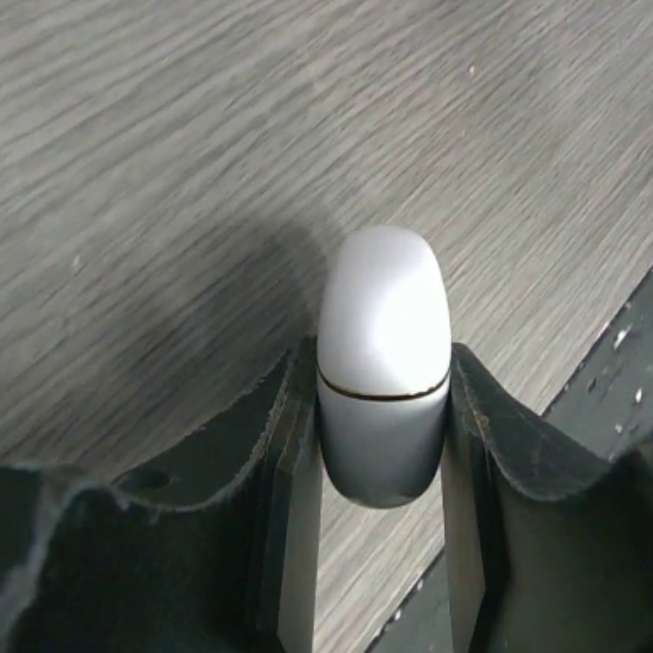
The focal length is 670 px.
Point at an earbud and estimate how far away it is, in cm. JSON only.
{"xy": [385, 328], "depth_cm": 11.0}
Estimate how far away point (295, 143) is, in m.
0.149
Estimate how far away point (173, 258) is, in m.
0.132
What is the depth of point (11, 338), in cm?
11.4
